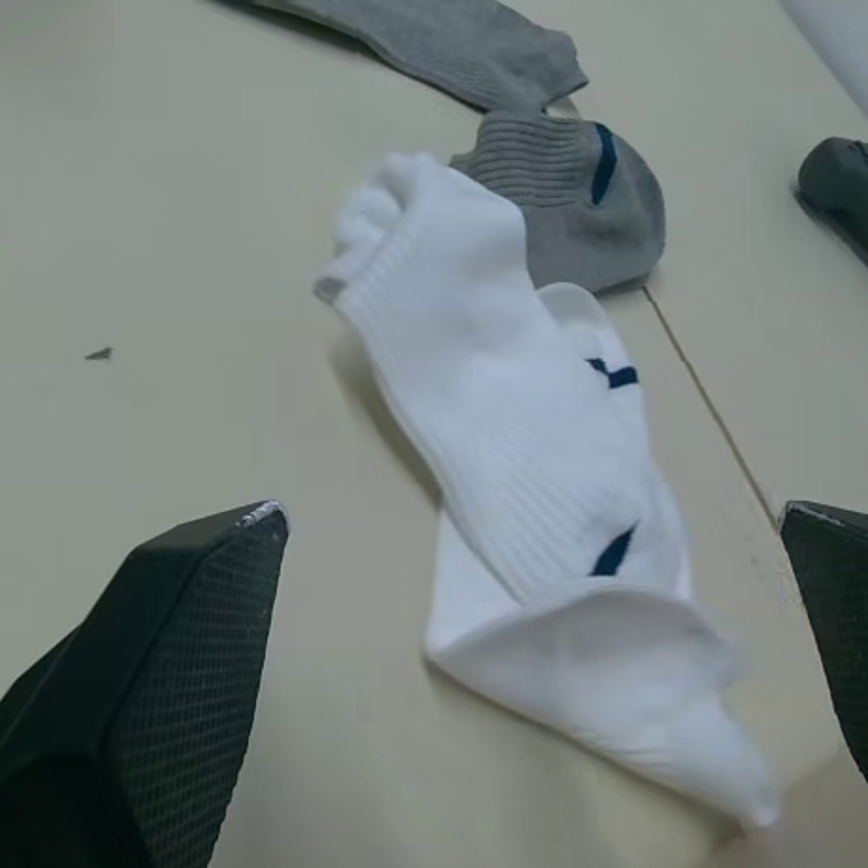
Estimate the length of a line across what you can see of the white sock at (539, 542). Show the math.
Actual size ~ 18.0 cm
Edge pixels: (402, 156), (618, 761)
Apparent size = sqrt((618 - 402)**2 + (761 - 156)**2) = 642 px
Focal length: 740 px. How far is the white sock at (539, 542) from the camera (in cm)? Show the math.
Distance from the camera = focal length * actual size / apparent size = 740 * 18.0 / 642 = 20.7 cm
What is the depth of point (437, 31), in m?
0.403
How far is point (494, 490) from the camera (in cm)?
21.2
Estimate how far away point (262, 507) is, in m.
0.097
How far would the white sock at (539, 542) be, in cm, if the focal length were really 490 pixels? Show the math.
Distance from the camera = focal length * actual size / apparent size = 490 * 18.0 / 642 = 13.7 cm
